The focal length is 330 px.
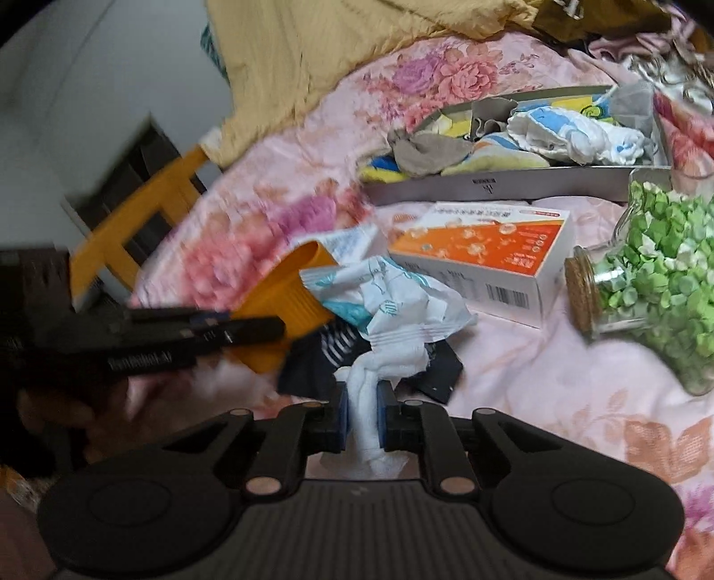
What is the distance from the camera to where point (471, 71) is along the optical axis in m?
0.526

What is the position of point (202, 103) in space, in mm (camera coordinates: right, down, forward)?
(-730, -953, 1177)

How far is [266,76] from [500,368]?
113.1 cm

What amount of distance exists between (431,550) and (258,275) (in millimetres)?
388

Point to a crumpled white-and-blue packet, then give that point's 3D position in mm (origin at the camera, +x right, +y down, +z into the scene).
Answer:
[383,294], at (11, -8, 165)

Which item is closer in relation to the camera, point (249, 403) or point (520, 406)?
point (520, 406)

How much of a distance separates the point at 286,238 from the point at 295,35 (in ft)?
2.643

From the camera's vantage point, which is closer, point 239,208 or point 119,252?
point 239,208

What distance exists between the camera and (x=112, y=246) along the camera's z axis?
0.486 metres

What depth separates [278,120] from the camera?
0.754 m

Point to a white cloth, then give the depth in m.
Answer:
[379,361], 0.143 m

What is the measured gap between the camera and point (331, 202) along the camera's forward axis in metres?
0.427

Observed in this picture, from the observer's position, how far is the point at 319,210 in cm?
43.3

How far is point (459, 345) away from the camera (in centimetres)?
21.1

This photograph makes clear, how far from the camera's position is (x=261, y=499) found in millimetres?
52

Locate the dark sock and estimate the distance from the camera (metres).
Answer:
(312, 356), 0.234 metres

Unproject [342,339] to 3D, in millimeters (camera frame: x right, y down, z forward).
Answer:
(-13, 20, 225)

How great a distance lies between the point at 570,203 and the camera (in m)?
0.228

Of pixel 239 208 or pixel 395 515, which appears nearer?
pixel 395 515

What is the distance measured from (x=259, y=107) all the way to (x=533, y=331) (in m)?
1.025
